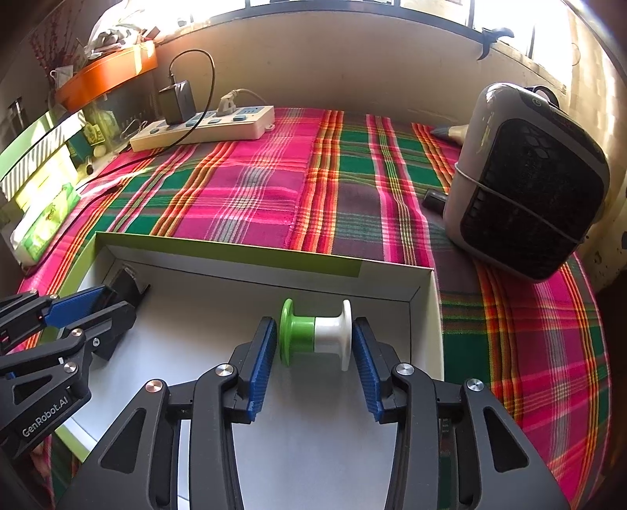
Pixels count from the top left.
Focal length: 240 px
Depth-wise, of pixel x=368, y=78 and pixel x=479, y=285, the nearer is pixel x=479, y=285.
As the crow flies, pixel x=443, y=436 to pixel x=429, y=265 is 11.3 cm.
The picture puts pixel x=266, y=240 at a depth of 16.9 cm.
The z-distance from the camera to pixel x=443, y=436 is 8.9 cm.
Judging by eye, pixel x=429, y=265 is 15.5 cm from the camera.
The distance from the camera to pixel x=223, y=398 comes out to 6.3 cm.
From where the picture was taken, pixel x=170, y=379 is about 10.8 cm away.
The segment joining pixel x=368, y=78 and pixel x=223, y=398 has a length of 47.6 cm.
